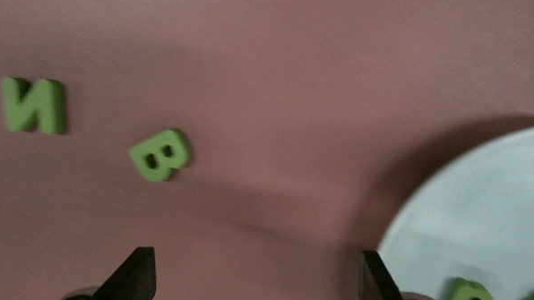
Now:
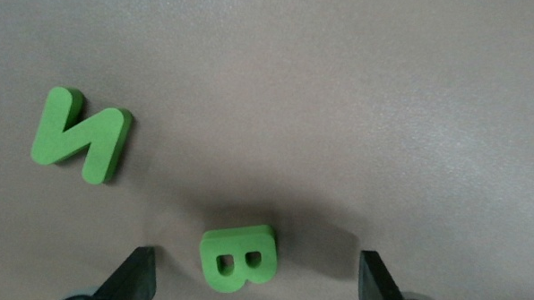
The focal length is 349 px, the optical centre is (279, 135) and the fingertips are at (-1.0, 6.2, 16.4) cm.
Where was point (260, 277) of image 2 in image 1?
[178, 162]
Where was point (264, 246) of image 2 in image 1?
[171, 139]
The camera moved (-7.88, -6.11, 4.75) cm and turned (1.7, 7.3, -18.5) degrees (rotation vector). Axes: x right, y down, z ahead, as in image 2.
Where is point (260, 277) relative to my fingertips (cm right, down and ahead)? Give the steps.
Match in image 1: (178, 162)
Lens distortion: small
Without the rotation = (178, 162) rotated by (-1.7, -7.3, 18.5) degrees = (123, 131)
Parallax in y = 131 - 277 = -146 px
Pixels from centre = 131 - 135 = -4 px
Depth = (focal length × move down - pixels from centre × move ahead) / parallax = (349 × (-6.11) - (-4) × 4.75) / (-146) = (-2132.39 - (-19)) / (-146) = -2113.39 / (-146) = 14.5 cm
Right of the camera = (x - centre x) × depth / focal length = (260 - 279) × 14.5 / 349 = -0.8 cm
Down from the camera = (y - centre y) × depth / focal length = (277 - 135) × 14.5 / 349 = 5.9 cm
From the fingertips = (right, down, depth) - fingertips = (-0.8, 5.9, 14.5) - (-1.0, 6.2, 16.4) = (0.2, -0.3, -1.9) cm
Is that point where the fingertips would close? yes
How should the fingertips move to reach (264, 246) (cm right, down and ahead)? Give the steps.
Match in image 1: (171, 139)
Lens distortion: small
Without the rotation = (171, 139) rotated by (-1.7, -7.3, 18.5) degrees = (124, 106)
Parallax in x = 124 - 264 = -140 px
Pixels from centre = 124 - 279 = -155 px
Depth = (focal length × move right - pixels from centre × move ahead) / parallax = (349 × (-7.88) - (-155) × 4.75) / (-140) = (-2750.12 - (-736.25)) / (-140) = -2013.87 / (-140) = 14.4 cm
Right of the camera = (x - centre x) × depth / focal length = (264 - 279) × 14.4 / 349 = -0.6 cm
Down from the camera = (y - centre y) × depth / focal length = (246 - 135) × 14.4 / 349 = 4.6 cm
From the fingertips = (right, down, depth) - fingertips = (-0.6, 4.6, 14.4) - (-1.0, 6.2, 16.4) = (0.4, -1.6, -2.0) cm
Is that point where the fingertips would close? maybe
